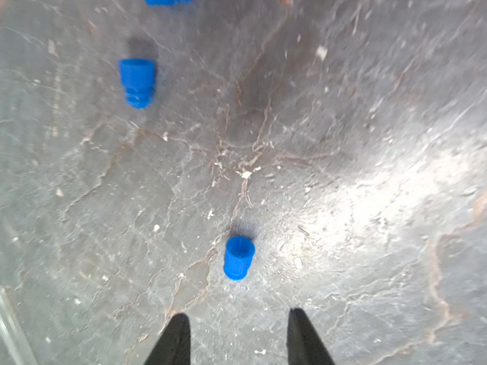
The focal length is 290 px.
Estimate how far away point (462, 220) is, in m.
0.126
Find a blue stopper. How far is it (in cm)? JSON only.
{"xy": [238, 257], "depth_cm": 15.6}
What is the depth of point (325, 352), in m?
0.079
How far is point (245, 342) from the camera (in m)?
0.194
